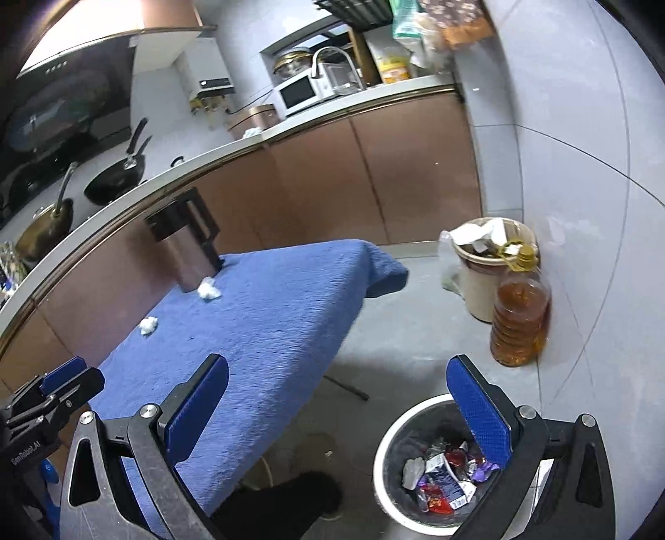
Pixel (458, 169) appears at a camera distance of 86 centimetres.
The depth at pixel (330, 63) is 108 centimetres.
The vector from pixel (330, 63) to pixel (512, 147) has a length of 114 centimetres.
